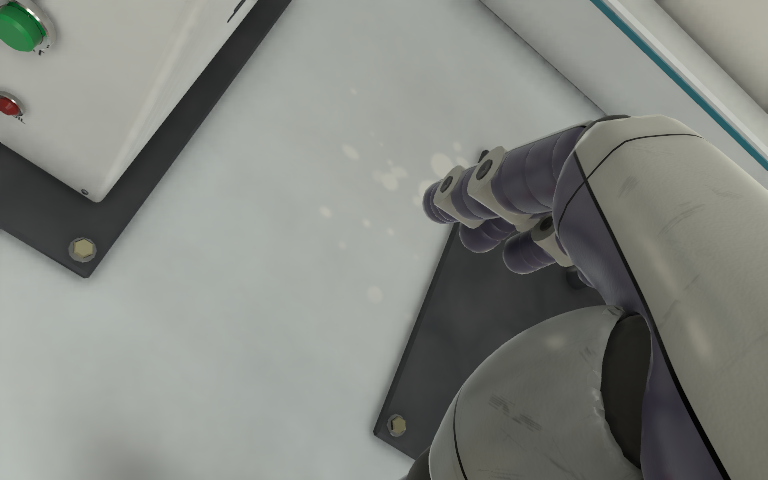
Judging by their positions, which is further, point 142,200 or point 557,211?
point 142,200

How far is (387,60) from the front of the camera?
59.1 cm

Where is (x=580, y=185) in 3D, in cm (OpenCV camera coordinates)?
(3.6, -1.0, 12.4)

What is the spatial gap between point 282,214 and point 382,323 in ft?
0.356

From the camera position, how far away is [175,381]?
0.409 metres

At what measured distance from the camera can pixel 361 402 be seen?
47.2cm

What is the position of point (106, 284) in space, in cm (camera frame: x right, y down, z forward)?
(-16.6, 2.7, 40.6)

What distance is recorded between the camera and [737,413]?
7.4 centimetres

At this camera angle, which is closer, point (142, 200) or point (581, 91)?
point (142, 200)

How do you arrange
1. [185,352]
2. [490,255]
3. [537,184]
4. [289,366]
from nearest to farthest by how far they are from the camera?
[537,184] → [185,352] → [289,366] → [490,255]

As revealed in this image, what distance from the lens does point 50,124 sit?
352mm

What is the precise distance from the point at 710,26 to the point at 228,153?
506mm

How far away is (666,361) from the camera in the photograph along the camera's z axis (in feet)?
0.280

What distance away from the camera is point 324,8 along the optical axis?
571 millimetres

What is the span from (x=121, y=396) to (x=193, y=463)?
58mm

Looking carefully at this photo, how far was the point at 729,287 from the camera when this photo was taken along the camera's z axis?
85mm

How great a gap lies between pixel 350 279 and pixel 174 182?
14.1cm

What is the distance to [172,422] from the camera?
1.316ft

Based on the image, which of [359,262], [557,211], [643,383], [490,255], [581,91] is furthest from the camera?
[581,91]

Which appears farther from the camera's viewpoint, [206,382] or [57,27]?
[206,382]

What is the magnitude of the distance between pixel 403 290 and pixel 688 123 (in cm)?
39.0

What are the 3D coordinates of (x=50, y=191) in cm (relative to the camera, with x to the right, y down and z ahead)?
(-19.6, -2.9, 39.8)

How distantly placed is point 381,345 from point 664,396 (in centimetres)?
41.8
